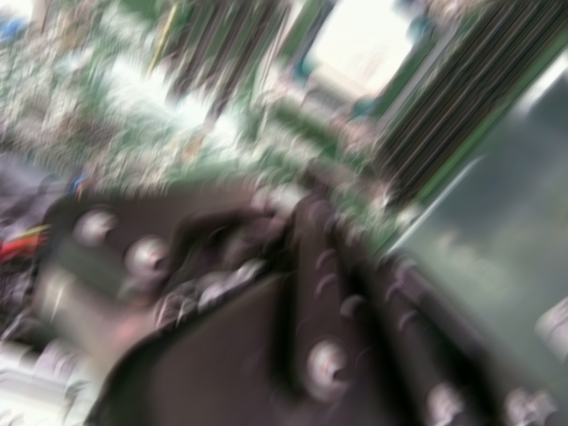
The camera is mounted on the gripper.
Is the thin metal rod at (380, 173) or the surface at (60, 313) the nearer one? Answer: The surface at (60, 313)
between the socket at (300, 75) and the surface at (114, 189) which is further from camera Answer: The surface at (114, 189)
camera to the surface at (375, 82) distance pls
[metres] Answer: 0.177 m
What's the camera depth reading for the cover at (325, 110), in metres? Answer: 0.186 m
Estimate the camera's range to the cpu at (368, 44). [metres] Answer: 0.168 m
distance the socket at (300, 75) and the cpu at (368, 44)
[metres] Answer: 0.036 m
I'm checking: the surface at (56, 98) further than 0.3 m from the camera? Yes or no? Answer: No
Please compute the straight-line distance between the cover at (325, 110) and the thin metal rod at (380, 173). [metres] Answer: 0.047 m
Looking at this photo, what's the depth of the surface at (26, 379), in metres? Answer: 0.178 m
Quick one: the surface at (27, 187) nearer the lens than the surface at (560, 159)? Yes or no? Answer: No
